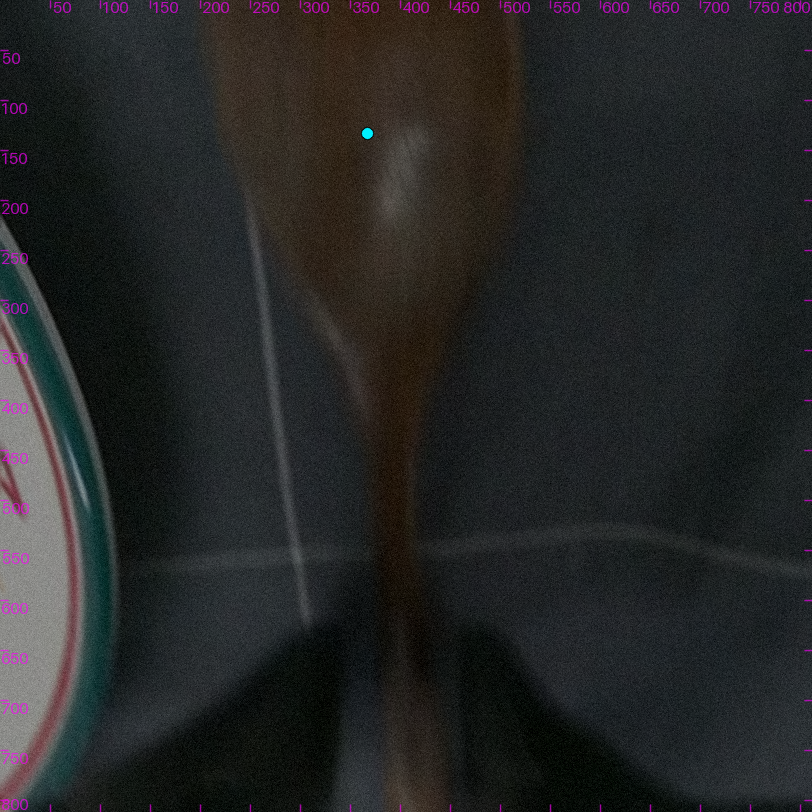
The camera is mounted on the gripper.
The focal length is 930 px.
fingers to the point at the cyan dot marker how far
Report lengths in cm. 7.7 cm
